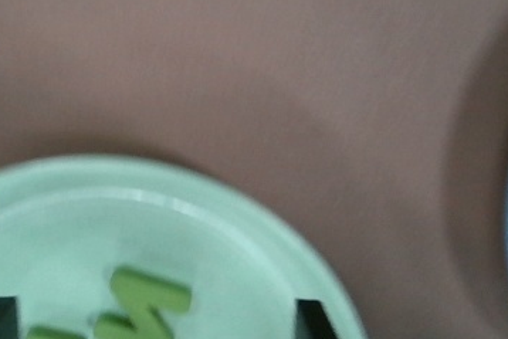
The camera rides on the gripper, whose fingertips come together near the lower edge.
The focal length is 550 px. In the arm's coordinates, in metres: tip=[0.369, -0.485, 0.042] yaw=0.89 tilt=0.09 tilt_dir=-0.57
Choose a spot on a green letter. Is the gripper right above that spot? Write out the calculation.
Green letter: at (144, 294)
Going straight down, the gripper lands at: (161, 274)
Gap right in the picture: about -0.006 m
Gap up in the picture: about -0.006 m
Picture right, in the arm's axes = (cos(yaw), sin(yaw)) = (cos(0.89), sin(0.89)) = (0.629, 0.777)
Picture up, in the arm's axes = (-sin(yaw), cos(yaw)) = (-0.777, 0.629)
Move = gap right * picture right + gap up * picture up = -0.006 * (0.629, 0.777) + (-0.006) * (-0.777, 0.629) = (0.001, -0.008) m
New position = tip + move = (0.369, -0.485) + (0.001, -0.008) = (0.370, -0.493) m
Distance to move = sqrt(0.001^2 + (-0.008)^2) = 0.008 m
Lined up (within 0.02 m)? 0.008 < 0.02, so yes
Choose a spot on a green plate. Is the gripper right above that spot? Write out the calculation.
Green plate: at (41, 233)
Going straight down, the gripper lands at: (161, 274)
Gap right in the picture: about -0.044 m
Gap up in the picture: about 0.017 m
Picture right, in the arm's axes = (cos(yaw), sin(yaw)) = (cos(0.89), sin(0.89)) = (0.629, 0.777)
Picture up, in the arm's axes = (-sin(yaw), cos(yaw)) = (-0.777, 0.629)
Move = gap right * picture right + gap up * picture up = -0.044 * (0.629, 0.777) + 0.017 * (-0.777, 0.629) = (-0.041, -0.023) m
New position = tip + move = (0.369, -0.485) + (-0.041, -0.023) = (0.328, -0.508) m
Distance to move = sqrt((-0.041)^2 + (-0.023)^2) = 0.047 m
Lined up (within 0.02 m)? 0.047 >= 0.02, so no
